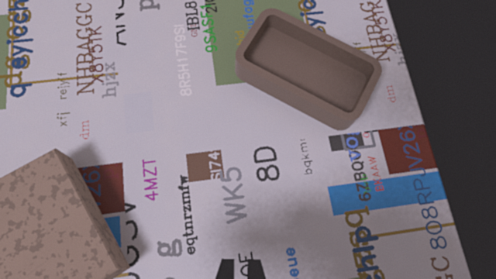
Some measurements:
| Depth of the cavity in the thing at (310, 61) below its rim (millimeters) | 14 millimeters |
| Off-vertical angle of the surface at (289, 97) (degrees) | 0° |
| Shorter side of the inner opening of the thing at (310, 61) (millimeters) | 37 millimeters |
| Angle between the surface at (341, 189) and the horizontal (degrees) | 0° |
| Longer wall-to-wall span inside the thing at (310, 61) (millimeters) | 74 millimeters |
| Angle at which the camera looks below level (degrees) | 72° |
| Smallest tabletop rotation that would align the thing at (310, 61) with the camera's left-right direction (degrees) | 29° |
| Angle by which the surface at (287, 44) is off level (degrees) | 0° |
